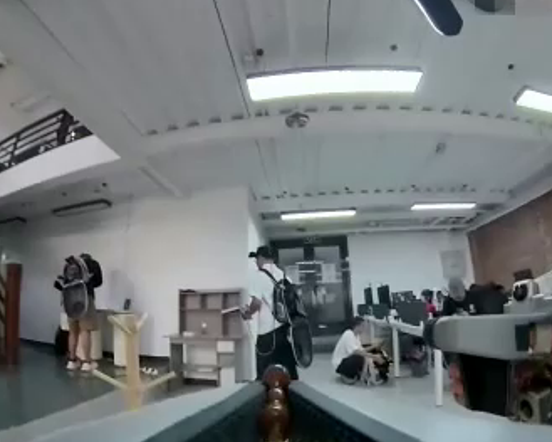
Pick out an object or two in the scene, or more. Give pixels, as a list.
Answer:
- thin spoon (277, 412)

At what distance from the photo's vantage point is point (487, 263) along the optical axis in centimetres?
492.5

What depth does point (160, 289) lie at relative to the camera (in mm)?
3582

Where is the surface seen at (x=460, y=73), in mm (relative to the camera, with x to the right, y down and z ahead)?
(1744, -1482, 1995)

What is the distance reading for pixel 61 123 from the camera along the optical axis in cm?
357.9

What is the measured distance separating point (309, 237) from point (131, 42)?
4.802 m

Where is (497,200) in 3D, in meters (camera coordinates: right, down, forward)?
(4.638, -0.579, 4.367)

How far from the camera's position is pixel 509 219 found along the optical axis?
440.9 centimetres

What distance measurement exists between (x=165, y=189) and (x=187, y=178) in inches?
20.77

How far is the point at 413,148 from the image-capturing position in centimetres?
328.3

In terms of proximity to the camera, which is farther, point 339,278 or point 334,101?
point 339,278

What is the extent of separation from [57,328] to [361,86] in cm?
562.4

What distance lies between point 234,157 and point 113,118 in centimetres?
159.1

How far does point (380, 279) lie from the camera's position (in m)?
5.114

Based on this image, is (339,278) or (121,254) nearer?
(121,254)

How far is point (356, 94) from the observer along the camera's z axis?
2415 millimetres

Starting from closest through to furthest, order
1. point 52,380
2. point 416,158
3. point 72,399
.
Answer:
1. point 72,399
2. point 52,380
3. point 416,158

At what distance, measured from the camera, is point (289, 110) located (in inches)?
104.02
